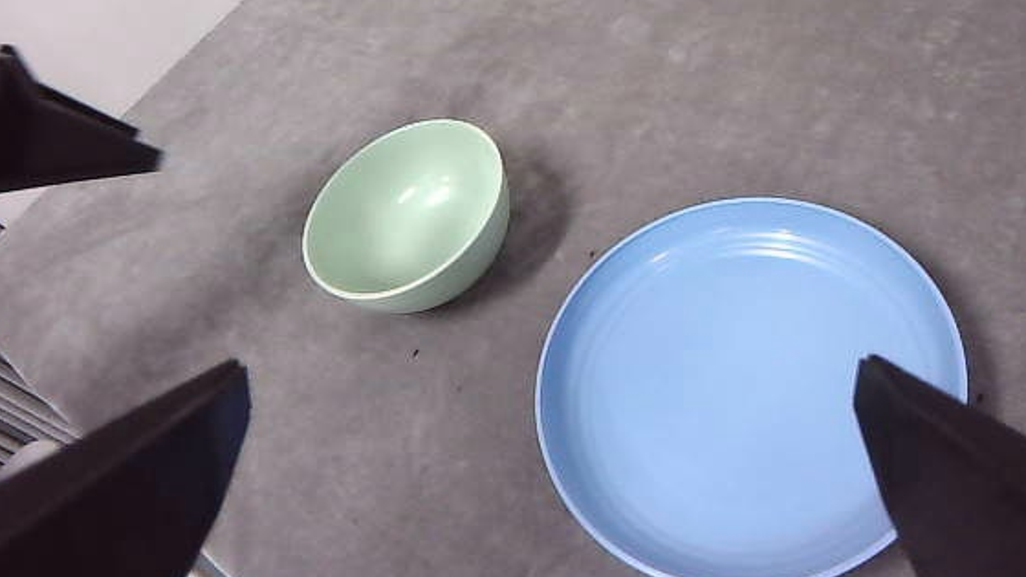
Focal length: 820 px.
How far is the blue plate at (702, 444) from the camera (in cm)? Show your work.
True size ~ 19.7 cm
Edges: (650, 575), (835, 210)
Apparent size = sqrt((835 - 650)**2 + (575 - 210)**2) = 409 px
Distance = focal length * true size / apparent size = 820 * 19.7 / 409 = 39.5 cm
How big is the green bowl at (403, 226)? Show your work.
True size ~ 13.4 cm
Edges: (337, 294), (492, 139)
Apparent size = sqrt((492 - 337)**2 + (294 - 139)**2) = 219 px
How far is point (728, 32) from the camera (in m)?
0.572
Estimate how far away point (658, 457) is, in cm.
39.7
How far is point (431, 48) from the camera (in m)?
0.689
